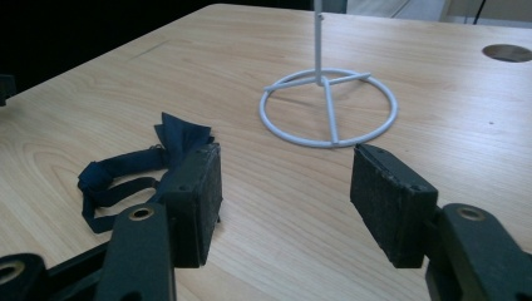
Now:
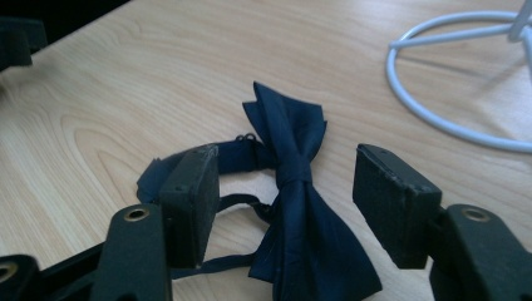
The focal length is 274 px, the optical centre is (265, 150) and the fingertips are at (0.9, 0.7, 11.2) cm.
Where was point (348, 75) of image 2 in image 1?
[235, 109]
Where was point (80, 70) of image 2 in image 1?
[42, 112]
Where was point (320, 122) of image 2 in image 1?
[206, 137]
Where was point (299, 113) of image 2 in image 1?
[191, 131]
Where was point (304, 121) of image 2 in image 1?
[194, 135]
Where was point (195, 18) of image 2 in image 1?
[138, 73]
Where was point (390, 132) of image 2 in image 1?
[253, 141]
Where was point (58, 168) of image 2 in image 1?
[18, 178]
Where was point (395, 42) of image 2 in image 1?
[268, 86]
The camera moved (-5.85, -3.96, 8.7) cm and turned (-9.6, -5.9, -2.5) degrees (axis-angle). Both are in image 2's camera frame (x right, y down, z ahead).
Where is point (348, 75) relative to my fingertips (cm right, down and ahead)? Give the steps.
In image 1: (235, 109)
Lens distortion: small
With the camera's turn undone = (235, 109) rotated by (9.6, 5.9, 2.5) degrees = (266, 60)
Parallax in x = 266 - 348 = -82 px
Pixels from centre = 266 - 265 = 1 px
Depth = (focal length * move right - pixels from centre * move ahead) / parallax = (274 * (-5.85) - 1 * 8.7) / (-82) = (-1602.9 - 8.7) / (-82) = -1611.6 / (-82) = 19.7 cm
Right of the camera = (x - centre x) * depth / focal length = (348 - 265) * 19.7 / 274 = 6.0 cm
Down from the camera = (y - centre y) * depth / focal length = (75 - 150) * 19.7 / 274 = -5.4 cm
Offset = (right, down, depth) - fingertips = (6.0, -5.4, 19.7) - (0.9, 0.7, 11.2) = (5.1, -6.1, 8.5) cm
Between the fingers? no
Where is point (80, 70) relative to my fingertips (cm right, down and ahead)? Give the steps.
In image 1: (42, 112)
Lens distortion: small
With the camera's turn undone = (42, 112) rotated by (9.6, 5.9, 2.5) degrees = (81, 59)
Parallax in y = 59 - 70 = -11 px
Pixels from centre = 59 - 150 = -91 px
Depth = (focal length * move down - pixels from centre * move ahead) / parallax = (274 * (-3.96) - (-91) * 8.7) / (-11) = (-1085.04 - (-791.7)) / (-11) = -293.34 / (-11) = 26.7 cm
Right of the camera ≈ -18.2 cm
Down from the camera ≈ -7.9 cm
Offset = (right, down, depth) - fingertips = (-18.2, -7.9, 26.7) - (0.9, 0.7, 11.2) = (-19.1, -8.6, 15.5) cm
Between the fingers? no
